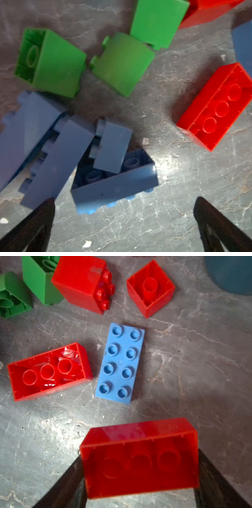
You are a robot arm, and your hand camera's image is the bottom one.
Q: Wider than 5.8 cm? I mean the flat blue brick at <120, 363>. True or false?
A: false
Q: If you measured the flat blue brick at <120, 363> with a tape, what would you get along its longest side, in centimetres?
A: I make the flat blue brick at <120, 363> about 6.3 cm.
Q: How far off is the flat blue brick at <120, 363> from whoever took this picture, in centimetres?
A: I'd estimate 12.8 cm.
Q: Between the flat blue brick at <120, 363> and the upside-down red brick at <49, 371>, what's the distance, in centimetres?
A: The distance is about 6.5 cm.
